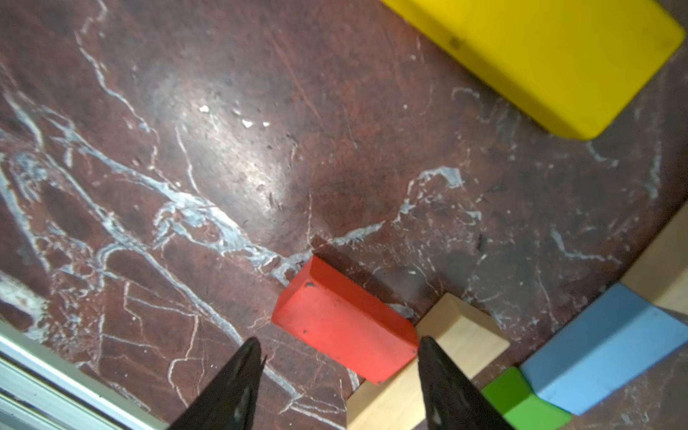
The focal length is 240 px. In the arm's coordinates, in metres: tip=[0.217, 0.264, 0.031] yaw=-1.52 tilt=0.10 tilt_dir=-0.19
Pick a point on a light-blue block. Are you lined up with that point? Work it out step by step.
Light-blue block: pixel (622, 335)
Spot straight below the gripper: (339, 331)
Gap right in the image ≈ 0.117 m
Gap up in the image ≈ 0.002 m
Image right, in the arm's axes = (cos(yaw), sin(yaw)) = (cos(-1.52), sin(-1.52)) = (0.051, -0.999)
Image up, in the arm's axes = (-sin(yaw), cos(yaw)) = (0.999, 0.051)
Move = gap right · image right + gap up · image up = 0.117 · (0.051, -0.999) + 0.002 · (0.999, 0.051) = (0.008, -0.117) m
Goal = tip + move = (0.217, 0.264) + (0.008, -0.117) = (0.225, 0.147) m
Length of the move = √(0.008² + (-0.117)²) = 0.117 m
Lined up (within 0.02 m)? 0.117 ≥ 0.02, so no
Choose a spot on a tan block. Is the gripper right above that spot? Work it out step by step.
Tan block: pixel (383, 406)
Spot straight below the gripper: (339, 331)
Gap right in the image ≈ 0.023 m
Gap up in the image ≈ -0.048 m
Image right, in the arm's axes = (cos(yaw), sin(yaw)) = (cos(-1.52), sin(-1.52)) = (0.051, -0.999)
Image up, in the arm's axes = (-sin(yaw), cos(yaw)) = (0.999, 0.051)
Move = gap right · image right + gap up · image up = 0.023 · (0.051, -0.999) + (-0.048) · (0.999, 0.051) = (-0.047, -0.025) m
Goal = tip + move = (0.217, 0.264) + (-0.047, -0.025) = (0.170, 0.239) m
Length of the move = √((-0.047)² + (-0.025)²) = 0.053 m
Lined up (within 0.02 m)? 0.053 ≥ 0.02, so no
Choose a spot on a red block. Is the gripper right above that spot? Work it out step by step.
Red block: pixel (326, 311)
Spot straight below the gripper: (339, 331)
Gap right in the image ≈ -0.005 m
Gap up in the image ≈ 0.010 m
Image right, in the arm's axes = (cos(yaw), sin(yaw)) = (cos(-1.52), sin(-1.52)) = (0.051, -0.999)
Image up, in the arm's axes = (-sin(yaw), cos(yaw)) = (0.999, 0.051)
Move = gap right · image right + gap up · image up = -0.005 · (0.051, -0.999) + 0.010 · (0.999, 0.051) = (0.010, 0.006) m
Goal = tip + move = (0.217, 0.264) + (0.010, 0.006) = (0.227, 0.270) m
Length of the move = √(0.010² + 0.006²) = 0.012 m
Lined up (within 0.02 m)? 0.012 < 0.02, so yes
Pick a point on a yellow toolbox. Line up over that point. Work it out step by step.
Yellow toolbox: pixel (567, 57)
Spot straight below the gripper: (339, 331)
Gap right in the image ≈ 0.060 m
Gap up in the image ≈ 0.094 m
Image right, in the arm's axes = (cos(yaw), sin(yaw)) = (cos(-1.52), sin(-1.52)) = (0.051, -0.999)
Image up, in the arm's axes = (-sin(yaw), cos(yaw)) = (0.999, 0.051)
Move = gap right · image right + gap up · image up = 0.060 · (0.051, -0.999) + 0.094 · (0.999, 0.051) = (0.097, -0.055) m
Goal = tip + move = (0.217, 0.264) + (0.097, -0.055) = (0.314, 0.209) m
Length of the move = √(0.097² + (-0.055)²) = 0.112 m
Lined up before the move (within 0.02 m)? 0.112 ≥ 0.02, so no
